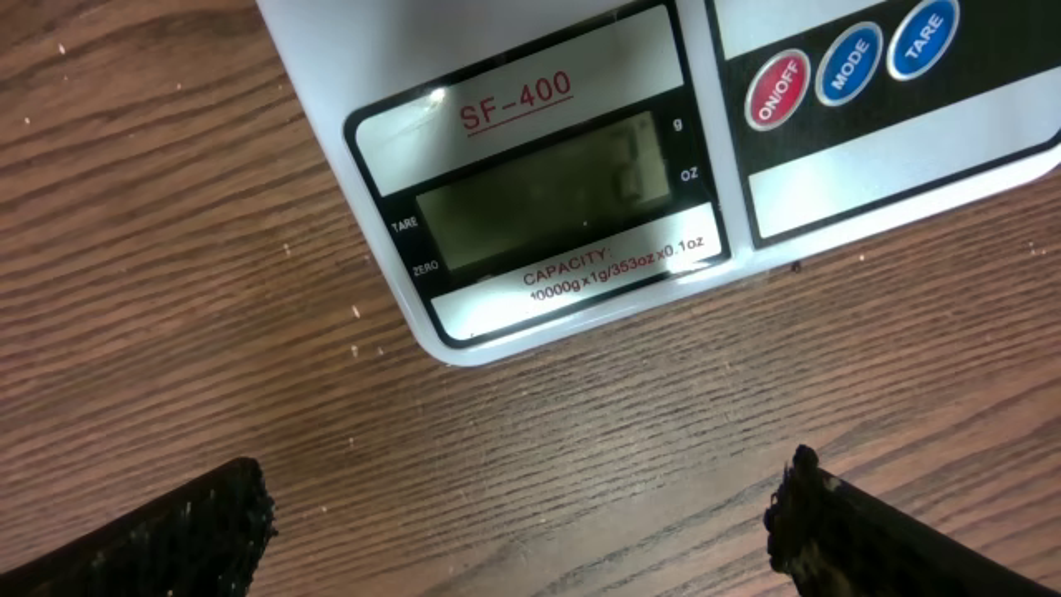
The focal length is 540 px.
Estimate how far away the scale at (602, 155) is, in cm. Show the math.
Real size ≈ 14.6 cm
Opposite edges: (340, 182), (1023, 182)
Apparent size = 1023 − 340 = 683 px
Depth = focal length × real size ÷ apparent size = 540 × 14.6 ÷ 683 = 11.5 cm
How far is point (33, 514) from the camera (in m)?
0.156
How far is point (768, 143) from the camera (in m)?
0.111
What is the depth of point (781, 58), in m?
0.104
